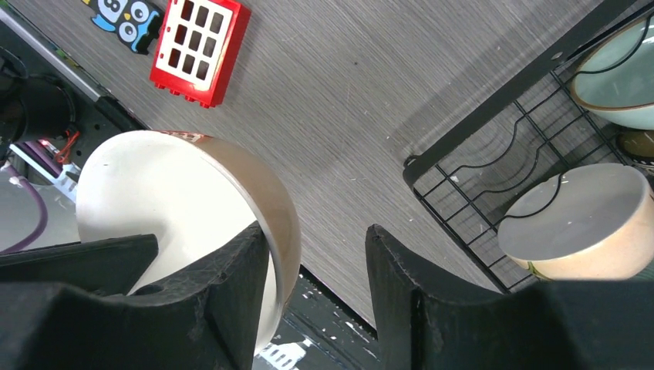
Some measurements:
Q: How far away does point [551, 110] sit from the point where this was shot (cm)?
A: approximately 32.2 centimeters
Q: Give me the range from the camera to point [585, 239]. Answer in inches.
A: approximately 9.7 inches
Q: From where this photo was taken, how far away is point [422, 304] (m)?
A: approximately 0.066 meters
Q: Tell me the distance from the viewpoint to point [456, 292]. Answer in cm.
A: approximately 7.0 centimeters
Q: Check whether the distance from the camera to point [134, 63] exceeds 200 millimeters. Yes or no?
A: yes
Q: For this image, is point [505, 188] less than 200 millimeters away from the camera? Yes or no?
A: no
